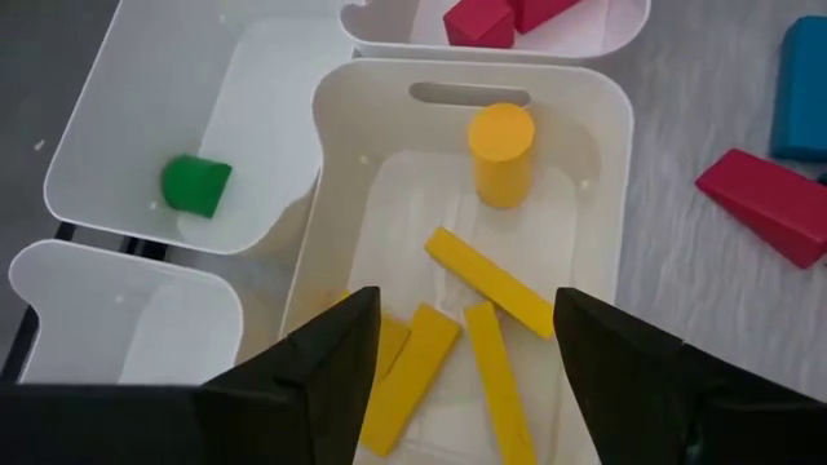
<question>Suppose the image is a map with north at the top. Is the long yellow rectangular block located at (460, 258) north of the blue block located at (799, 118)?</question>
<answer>no</answer>
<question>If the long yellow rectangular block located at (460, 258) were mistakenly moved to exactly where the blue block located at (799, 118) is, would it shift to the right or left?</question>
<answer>right</answer>
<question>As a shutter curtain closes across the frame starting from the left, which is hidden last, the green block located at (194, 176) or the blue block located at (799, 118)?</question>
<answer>the blue block</answer>
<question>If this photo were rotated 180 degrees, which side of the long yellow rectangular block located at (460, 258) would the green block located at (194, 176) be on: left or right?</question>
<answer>right</answer>
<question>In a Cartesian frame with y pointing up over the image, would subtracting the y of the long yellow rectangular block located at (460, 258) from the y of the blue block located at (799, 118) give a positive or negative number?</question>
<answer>positive</answer>
